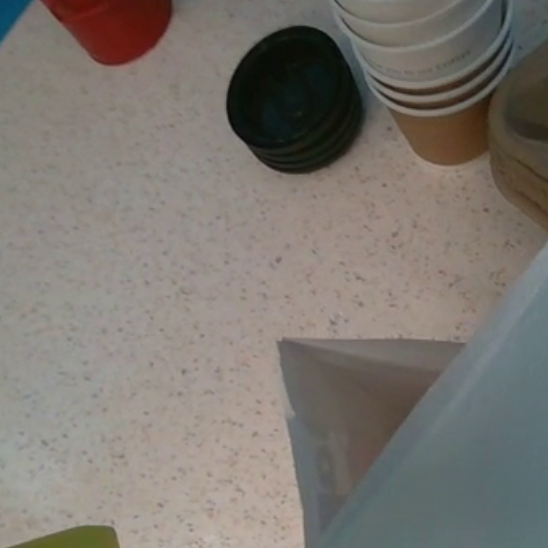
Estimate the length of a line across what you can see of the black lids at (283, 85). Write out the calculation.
True size ≈ 9.7 cm
Endpoints: (258, 42), (329, 163)
Apparent size = sqrt((329 - 258)^2 + (163 - 42)^2) = 140 px
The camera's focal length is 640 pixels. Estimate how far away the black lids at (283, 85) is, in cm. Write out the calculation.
Distance = focal length * true size / apparent size = 640 * 9.7 / 140 = 44.3 cm
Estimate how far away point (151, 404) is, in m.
0.454
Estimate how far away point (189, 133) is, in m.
0.512
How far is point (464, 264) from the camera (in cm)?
41.6
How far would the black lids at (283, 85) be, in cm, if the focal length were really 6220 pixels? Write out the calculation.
Distance = focal length * true size / apparent size = 6220 * 9.7 / 140 = 431.0 cm
